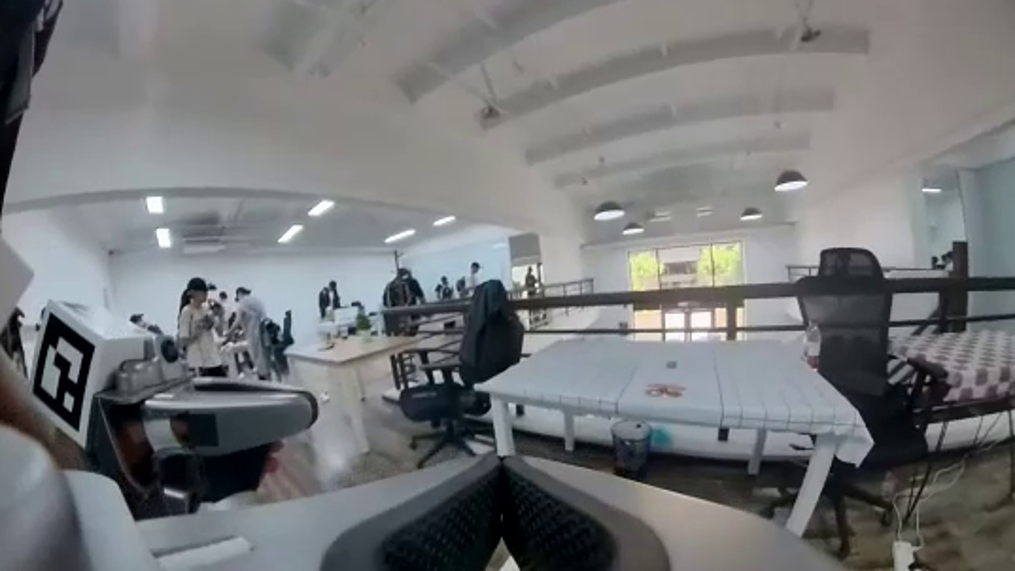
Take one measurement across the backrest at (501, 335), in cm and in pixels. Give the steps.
True span ≈ 36.4 cm
Opposite edges: (465, 329), (523, 339)
Apparent span = √((523 - 465)² + (339 - 329)²) = 59 px
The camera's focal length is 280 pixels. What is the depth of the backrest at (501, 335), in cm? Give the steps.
Distance from the camera = focal length × true span / apparent span = 280 × 36.4 / 59 = 172.7 cm
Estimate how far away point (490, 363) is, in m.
1.68
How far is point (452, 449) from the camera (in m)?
1.87
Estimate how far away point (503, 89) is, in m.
3.22
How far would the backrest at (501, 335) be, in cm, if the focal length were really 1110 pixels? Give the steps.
Distance from the camera = focal length × true span / apparent span = 1110 × 36.4 / 59 = 684.8 cm
